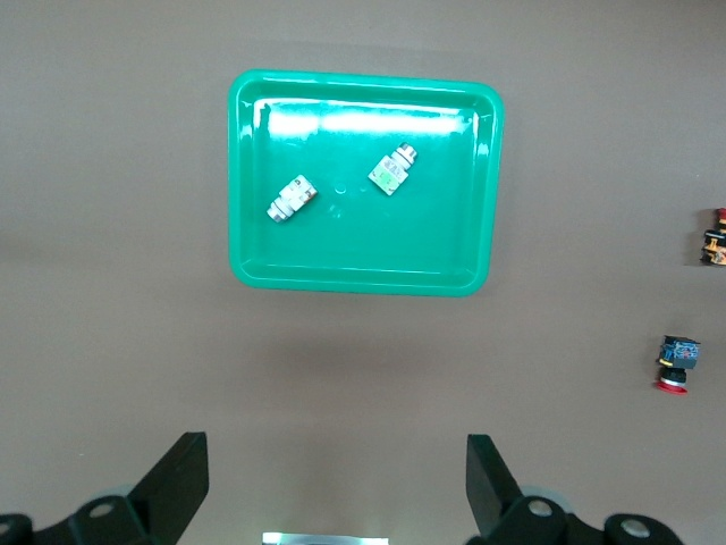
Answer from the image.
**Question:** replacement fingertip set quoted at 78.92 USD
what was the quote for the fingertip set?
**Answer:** 78.92 USD

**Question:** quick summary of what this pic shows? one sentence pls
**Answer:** A robot gripper's view of a grey surface with a green tray holding two small white items, and two small dark items with bits of colour off to the right.

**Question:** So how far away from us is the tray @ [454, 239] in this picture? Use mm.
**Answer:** 588

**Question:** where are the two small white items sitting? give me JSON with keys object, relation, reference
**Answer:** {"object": "two small white items", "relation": "in", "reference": "green tray"}

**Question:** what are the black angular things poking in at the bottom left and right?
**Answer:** gripper fingers

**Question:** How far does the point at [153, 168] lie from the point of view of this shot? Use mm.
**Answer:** 560

